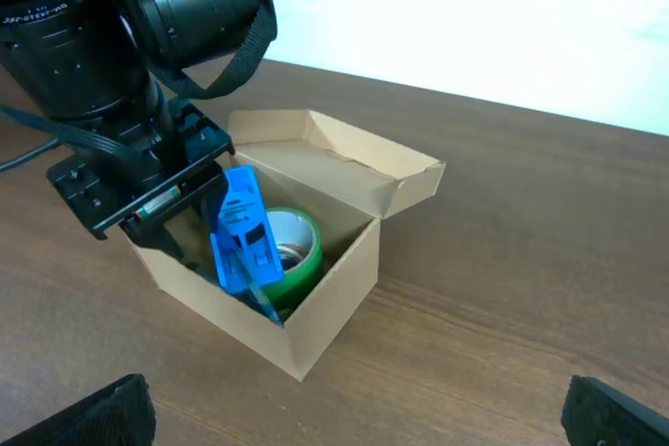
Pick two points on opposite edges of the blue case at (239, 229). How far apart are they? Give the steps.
True size ~ 5.0 cm
Opposite edges: (212, 237), (268, 221)
Apparent size = sqrt((268 - 212)**2 + (237 - 221)**2) = 58 px
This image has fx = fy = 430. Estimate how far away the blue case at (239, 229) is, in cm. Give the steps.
Depth = focal length * true size / apparent size = 430 * 5.0 / 58 = 37.1 cm
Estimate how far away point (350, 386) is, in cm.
39.2
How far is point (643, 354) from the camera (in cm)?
41.1
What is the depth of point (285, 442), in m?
0.361
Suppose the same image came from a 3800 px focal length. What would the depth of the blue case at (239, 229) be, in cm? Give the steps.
Depth = focal length * true size / apparent size = 3800 * 5.0 / 58 = 327.6 cm
